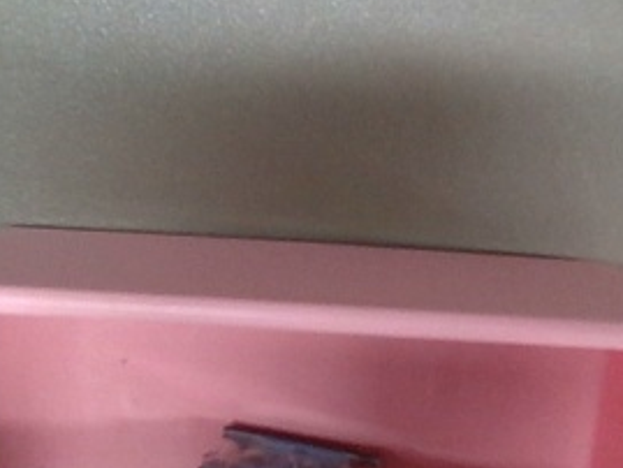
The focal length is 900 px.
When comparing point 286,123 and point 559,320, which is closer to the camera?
point 559,320

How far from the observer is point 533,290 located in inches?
5.53

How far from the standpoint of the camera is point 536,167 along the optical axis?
17.9 cm

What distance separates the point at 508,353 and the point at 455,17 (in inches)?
2.70

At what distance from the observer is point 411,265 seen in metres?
0.159

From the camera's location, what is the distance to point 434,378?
7.33 inches

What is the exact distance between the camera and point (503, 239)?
0.182 m

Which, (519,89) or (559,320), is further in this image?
(519,89)

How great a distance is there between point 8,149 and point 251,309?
85 millimetres

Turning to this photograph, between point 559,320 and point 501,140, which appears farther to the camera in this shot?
point 501,140

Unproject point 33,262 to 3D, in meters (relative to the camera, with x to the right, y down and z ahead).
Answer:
(-0.042, 0.005, 0.137)

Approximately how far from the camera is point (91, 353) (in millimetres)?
184

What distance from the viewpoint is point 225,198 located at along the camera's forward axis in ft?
0.590

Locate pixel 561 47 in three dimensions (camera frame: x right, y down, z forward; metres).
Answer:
(0.049, -0.036, 0.174)

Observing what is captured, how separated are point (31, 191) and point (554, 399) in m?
0.116

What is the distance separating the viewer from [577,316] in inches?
4.66

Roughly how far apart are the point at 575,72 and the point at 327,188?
53mm

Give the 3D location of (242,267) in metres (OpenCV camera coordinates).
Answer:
(-0.011, 0.005, 0.143)

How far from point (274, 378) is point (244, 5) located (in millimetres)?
74

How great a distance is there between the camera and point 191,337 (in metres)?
0.183

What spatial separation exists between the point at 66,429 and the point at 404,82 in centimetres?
10.0
